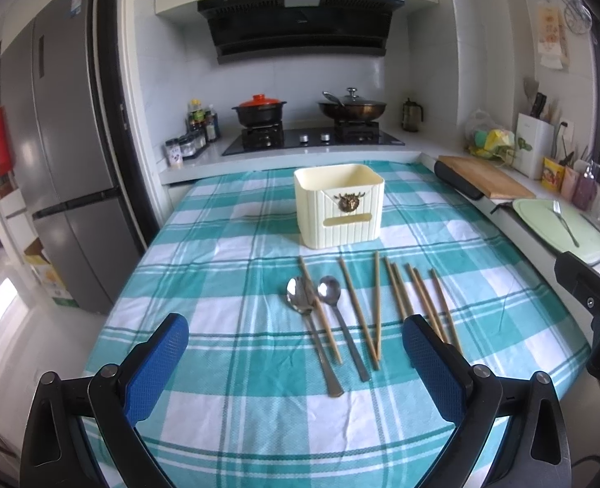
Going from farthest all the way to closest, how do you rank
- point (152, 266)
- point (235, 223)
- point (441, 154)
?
point (441, 154) > point (235, 223) > point (152, 266)

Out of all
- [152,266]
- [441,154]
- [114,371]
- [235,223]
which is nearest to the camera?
[114,371]

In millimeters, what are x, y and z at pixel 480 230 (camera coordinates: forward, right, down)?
(509, 440, -32)

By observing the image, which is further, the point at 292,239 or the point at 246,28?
the point at 246,28

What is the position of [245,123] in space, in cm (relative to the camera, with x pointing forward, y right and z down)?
(101.6, -23.8, -53.1)

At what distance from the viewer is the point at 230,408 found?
9.71 inches

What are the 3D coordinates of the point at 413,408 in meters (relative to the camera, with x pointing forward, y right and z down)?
(0.229, 0.132, 0.190)

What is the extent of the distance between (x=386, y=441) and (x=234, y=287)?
33.1 centimetres

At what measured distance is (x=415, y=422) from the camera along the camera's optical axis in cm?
21.4

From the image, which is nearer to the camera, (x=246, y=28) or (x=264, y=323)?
(x=264, y=323)

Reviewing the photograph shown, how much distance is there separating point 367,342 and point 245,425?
0.619 ft

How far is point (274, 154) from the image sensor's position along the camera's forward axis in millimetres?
885

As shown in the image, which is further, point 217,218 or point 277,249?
point 217,218

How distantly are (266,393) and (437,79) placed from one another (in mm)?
1353

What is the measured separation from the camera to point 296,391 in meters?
0.266

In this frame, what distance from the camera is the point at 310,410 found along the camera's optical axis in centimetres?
24.4

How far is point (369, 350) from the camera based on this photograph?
30.7 cm

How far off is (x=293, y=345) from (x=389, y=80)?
145.6cm

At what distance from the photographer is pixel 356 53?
1.033 m

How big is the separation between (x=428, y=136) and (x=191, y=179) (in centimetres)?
114.3

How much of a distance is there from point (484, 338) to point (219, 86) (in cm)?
150.6

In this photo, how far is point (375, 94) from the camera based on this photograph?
1221 millimetres

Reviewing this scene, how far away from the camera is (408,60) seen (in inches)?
43.02
